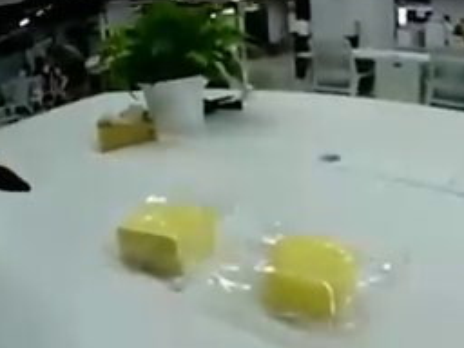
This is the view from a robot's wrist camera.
Suppose a person claims the potted plant is farther from the lens than the yellow silicone block at (164,240). Is that person right or wrong?
Answer:
Right
Would `dist(the yellow silicone block at (164,240)) > dist(the potted plant)` evaluate to true, with dist measured from the camera?
Answer:
No
